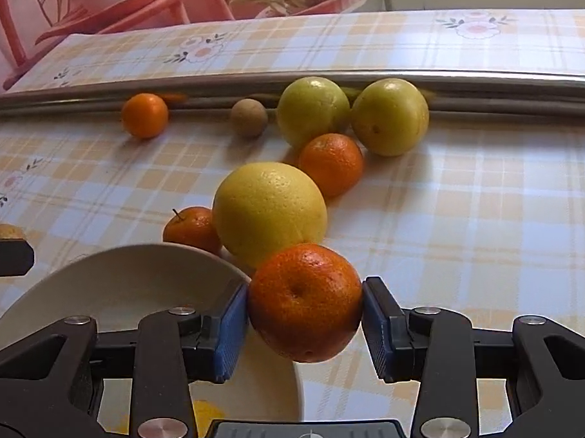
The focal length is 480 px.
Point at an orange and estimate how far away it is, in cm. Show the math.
Location: (303, 294)
Edges: (255, 273), (355, 330)
Apparent size = sqrt((355 - 255)**2 + (330 - 273)**2) = 115 px
True size ~ 3.1 cm
Depth = focal length * true size / apparent size = 480 * 3.1 / 115 = 12.9 cm
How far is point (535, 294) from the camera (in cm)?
20.4
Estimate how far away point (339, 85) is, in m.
0.33
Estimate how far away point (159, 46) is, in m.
0.52
